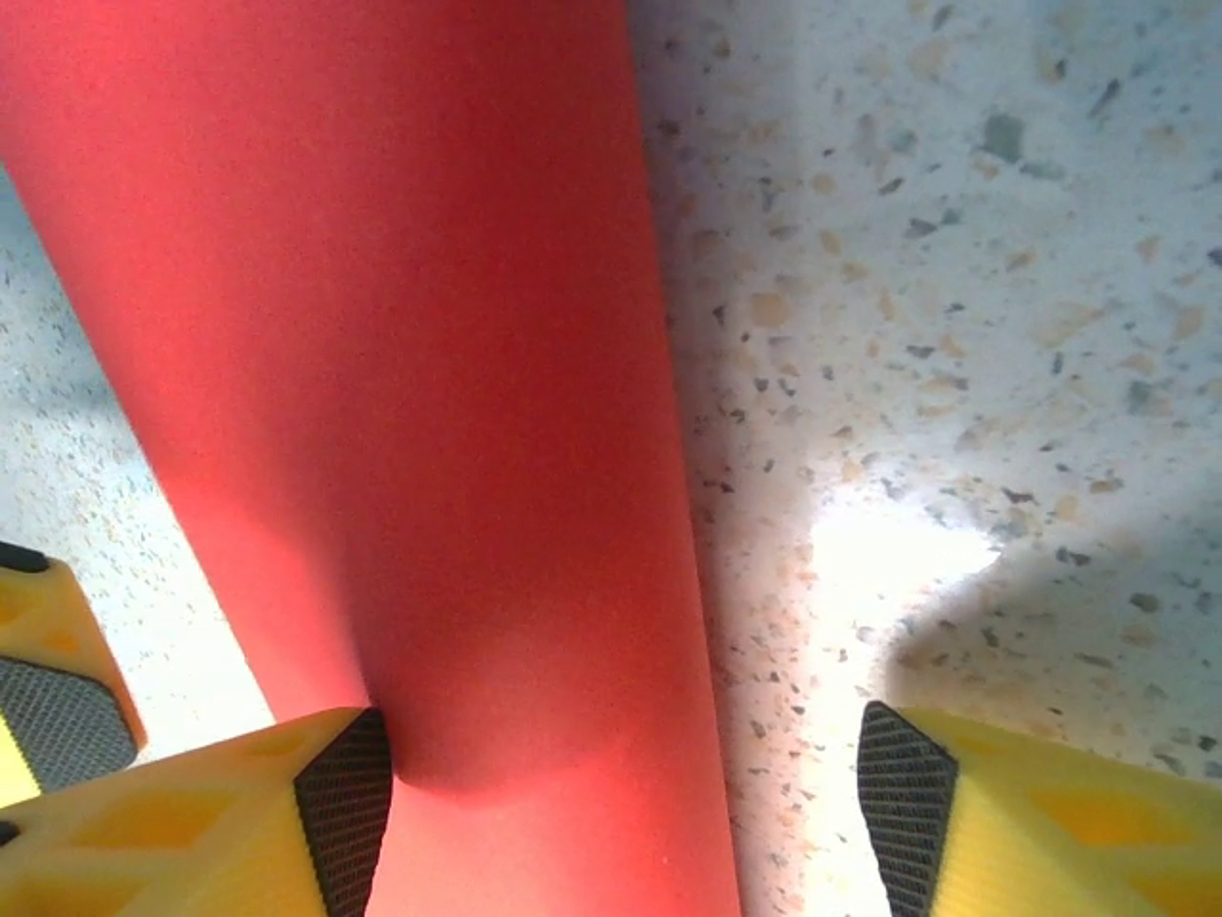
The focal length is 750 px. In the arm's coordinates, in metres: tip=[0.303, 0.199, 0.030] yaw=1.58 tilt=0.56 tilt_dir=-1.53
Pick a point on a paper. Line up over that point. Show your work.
Paper: at (403, 383)
Spot straight below the gripper: (624, 743)
Offset right in the picture: about -0.015 m
Offset up in the picture: about 0.050 m
Picture right, in the arm's axes = (cos(yaw), sin(yaw)) = (cos(1.58), sin(1.58)) = (-0.009, 1.000)
Picture up, in the arm's axes = (-sin(yaw), cos(yaw)) = (-1.000, -0.009)
Move = offset right * picture right + offset up * picture up = -0.015 * (-0.009, 1.000) + 0.050 * (-1.000, -0.009) = (-0.050, -0.015) m
Goal = tip + move = (0.303, 0.199) + (-0.050, -0.015) = (0.253, 0.184) m
Length of the move = sqrt((-0.050)^2 + (-0.015)^2) = 0.052 m
Lined up already (within 0.02 m)? 0.052 >= 0.02, so no
